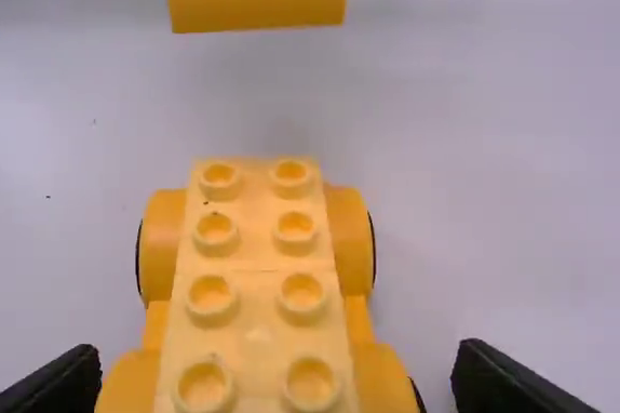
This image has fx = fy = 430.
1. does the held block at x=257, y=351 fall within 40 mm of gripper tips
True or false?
true
